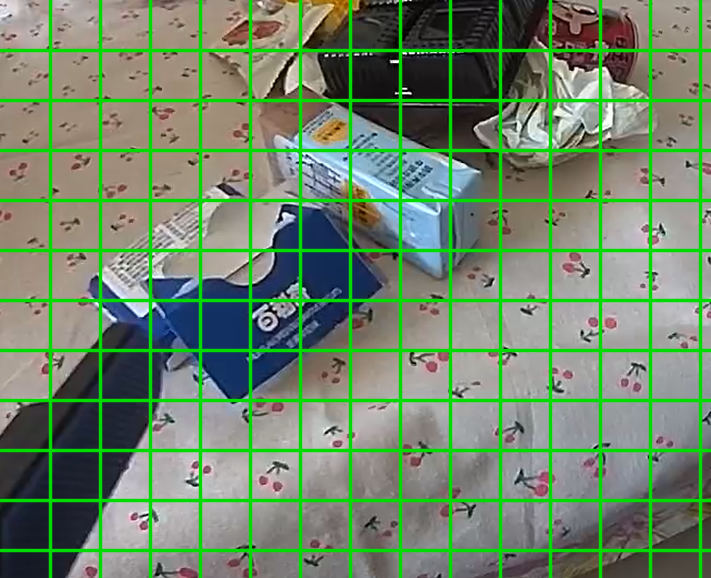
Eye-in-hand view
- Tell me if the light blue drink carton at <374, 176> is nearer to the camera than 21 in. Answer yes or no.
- yes
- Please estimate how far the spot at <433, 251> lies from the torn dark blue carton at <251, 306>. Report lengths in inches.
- Roughly 3.5 in in a straight line.
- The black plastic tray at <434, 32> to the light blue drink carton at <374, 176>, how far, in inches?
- I get 3.4 in.
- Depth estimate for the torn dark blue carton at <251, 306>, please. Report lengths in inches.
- Close to 11.2 in.
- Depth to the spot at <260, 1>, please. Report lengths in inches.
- Somewhere near 19.2 in.
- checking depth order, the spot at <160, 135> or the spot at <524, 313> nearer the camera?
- It's the spot at <524, 313>.
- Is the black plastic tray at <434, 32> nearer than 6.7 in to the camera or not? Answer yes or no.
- no
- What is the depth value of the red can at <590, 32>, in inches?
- That's 14.4 in.
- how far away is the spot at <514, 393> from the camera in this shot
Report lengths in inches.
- Roughly 10.8 in.
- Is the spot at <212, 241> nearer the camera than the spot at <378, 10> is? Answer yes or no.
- yes
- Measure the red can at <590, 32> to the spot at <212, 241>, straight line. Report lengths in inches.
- Approximately 9.8 in.
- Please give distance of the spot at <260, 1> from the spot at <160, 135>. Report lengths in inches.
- My estimate is 6.0 in.
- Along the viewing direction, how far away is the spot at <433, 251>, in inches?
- Estimated at 12.4 in.
